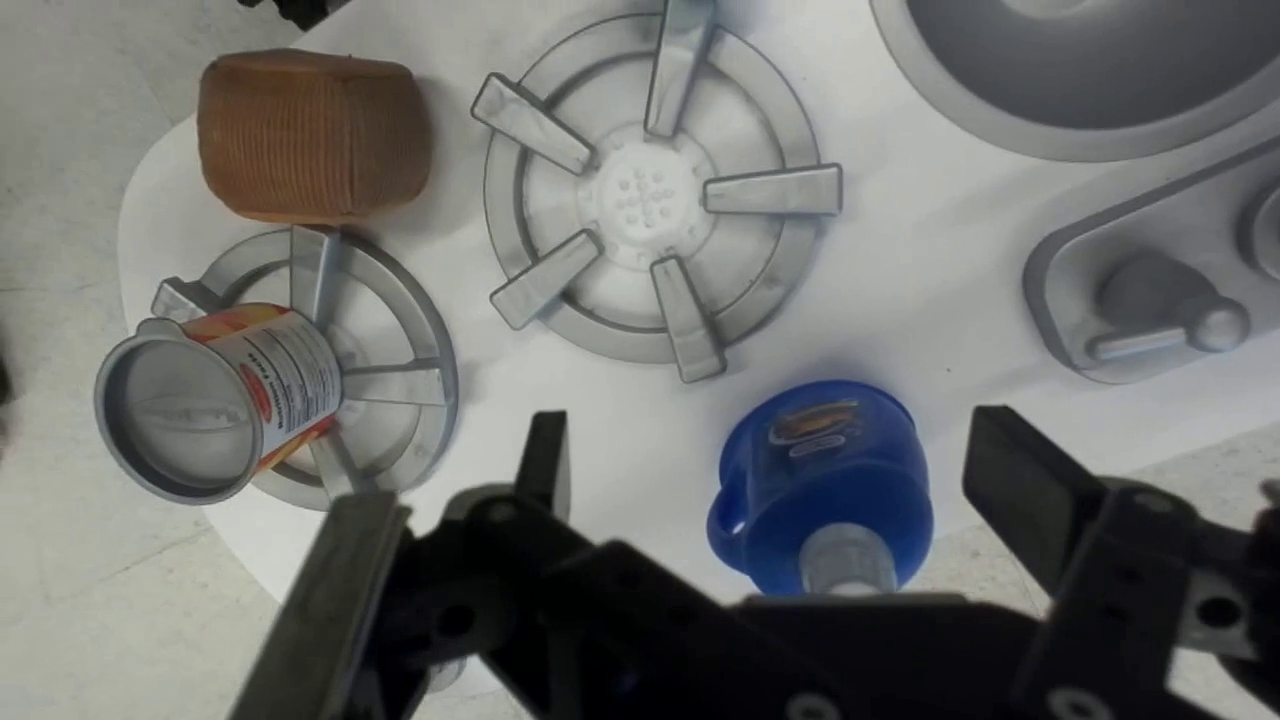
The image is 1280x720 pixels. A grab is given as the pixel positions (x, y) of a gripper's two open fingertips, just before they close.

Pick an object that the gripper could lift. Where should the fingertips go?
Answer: [[513, 172], [566, 81]]

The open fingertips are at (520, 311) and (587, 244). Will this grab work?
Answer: No

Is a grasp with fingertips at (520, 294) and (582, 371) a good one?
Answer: No

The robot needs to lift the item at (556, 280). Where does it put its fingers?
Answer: [[524, 237], [582, 319]]

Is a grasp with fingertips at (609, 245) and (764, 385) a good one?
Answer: No

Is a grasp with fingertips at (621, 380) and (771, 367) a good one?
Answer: No

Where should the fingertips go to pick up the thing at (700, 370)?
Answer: [[646, 324], [738, 295]]

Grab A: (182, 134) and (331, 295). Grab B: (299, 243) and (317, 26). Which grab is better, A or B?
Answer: B

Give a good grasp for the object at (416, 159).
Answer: [[309, 243], [320, 28]]

